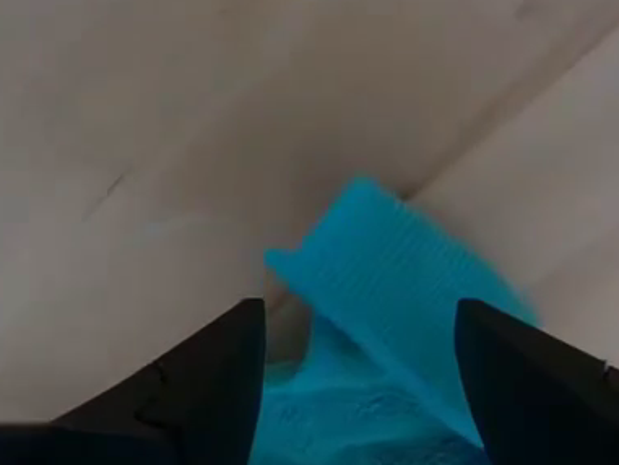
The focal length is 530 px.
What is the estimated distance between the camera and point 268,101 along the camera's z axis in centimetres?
10.7

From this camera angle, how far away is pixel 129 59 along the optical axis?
100 mm

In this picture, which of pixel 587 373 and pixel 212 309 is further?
pixel 212 309

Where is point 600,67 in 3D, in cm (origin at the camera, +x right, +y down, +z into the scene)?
(6.3, -3.6, 11.2)

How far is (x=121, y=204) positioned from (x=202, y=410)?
0.062 metres

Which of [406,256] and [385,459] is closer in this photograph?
[406,256]

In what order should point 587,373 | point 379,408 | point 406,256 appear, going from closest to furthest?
1. point 587,373
2. point 406,256
3. point 379,408

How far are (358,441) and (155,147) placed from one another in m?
0.096

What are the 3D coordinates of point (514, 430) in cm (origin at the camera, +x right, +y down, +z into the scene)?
(3.2, 3.1, 8.0)

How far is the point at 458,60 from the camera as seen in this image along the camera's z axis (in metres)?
0.108

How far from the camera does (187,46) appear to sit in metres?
0.100

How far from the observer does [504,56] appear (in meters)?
0.108

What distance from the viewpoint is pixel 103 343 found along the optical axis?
0.131 meters

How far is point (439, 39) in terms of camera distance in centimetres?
10.5

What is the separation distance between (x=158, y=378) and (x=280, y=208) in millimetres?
58

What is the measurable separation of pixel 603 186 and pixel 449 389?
6.3 centimetres

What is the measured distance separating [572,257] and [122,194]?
0.368 feet

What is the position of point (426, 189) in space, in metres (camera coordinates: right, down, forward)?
(0.027, -0.010, 0.121)

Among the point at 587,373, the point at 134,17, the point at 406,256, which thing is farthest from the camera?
the point at 406,256

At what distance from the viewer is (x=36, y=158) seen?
0.107m

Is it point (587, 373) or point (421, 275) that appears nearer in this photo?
point (587, 373)

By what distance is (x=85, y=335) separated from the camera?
0.129 m

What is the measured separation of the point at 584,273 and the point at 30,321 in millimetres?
141
